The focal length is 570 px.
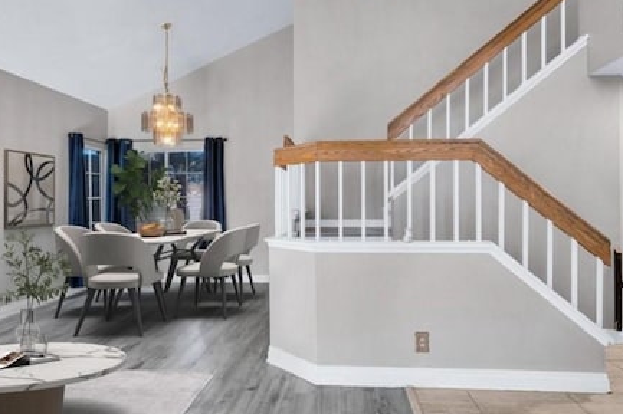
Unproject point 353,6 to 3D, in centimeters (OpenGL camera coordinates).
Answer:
(43, 208, -586)

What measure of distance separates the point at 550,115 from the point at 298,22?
2732mm

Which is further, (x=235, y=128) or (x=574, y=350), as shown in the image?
(x=235, y=128)

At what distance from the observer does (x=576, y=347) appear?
139 inches

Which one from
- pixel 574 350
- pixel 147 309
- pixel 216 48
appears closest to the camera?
pixel 574 350

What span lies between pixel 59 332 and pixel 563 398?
161 inches

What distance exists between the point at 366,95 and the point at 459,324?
9.78 feet

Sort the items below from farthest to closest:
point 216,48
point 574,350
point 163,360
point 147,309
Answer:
point 216,48
point 147,309
point 163,360
point 574,350

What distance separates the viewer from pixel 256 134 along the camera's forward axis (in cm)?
812

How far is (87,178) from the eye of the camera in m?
7.81

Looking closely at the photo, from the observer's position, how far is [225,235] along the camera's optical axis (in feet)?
19.0

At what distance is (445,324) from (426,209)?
5.63ft

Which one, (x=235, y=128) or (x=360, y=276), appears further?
(x=235, y=128)

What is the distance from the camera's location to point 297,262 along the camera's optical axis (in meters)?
3.81

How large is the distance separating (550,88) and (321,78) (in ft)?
7.43

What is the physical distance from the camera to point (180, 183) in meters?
8.51

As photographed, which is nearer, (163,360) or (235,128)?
(163,360)

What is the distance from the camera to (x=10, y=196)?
232 inches

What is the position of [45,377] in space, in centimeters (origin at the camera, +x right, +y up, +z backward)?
(-121, -78, -258)

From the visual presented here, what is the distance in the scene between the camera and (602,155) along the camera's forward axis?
4.66m

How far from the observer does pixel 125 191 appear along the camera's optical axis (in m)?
7.95

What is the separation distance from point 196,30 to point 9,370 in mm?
5118

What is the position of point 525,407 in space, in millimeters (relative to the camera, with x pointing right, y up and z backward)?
(1221, -1144, -3260)
